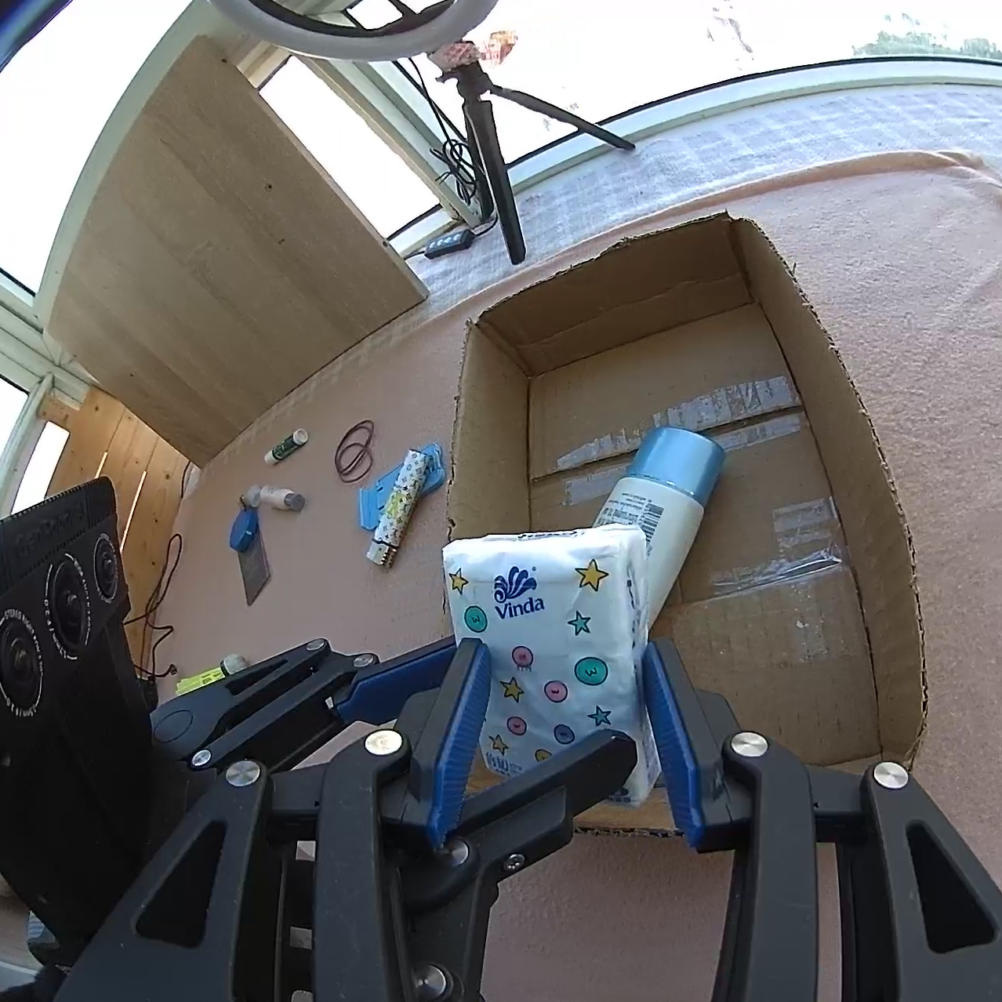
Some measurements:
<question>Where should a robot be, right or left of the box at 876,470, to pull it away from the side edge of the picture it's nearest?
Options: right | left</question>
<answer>left</answer>
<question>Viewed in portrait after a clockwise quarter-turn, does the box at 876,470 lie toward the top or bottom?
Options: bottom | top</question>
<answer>bottom</answer>
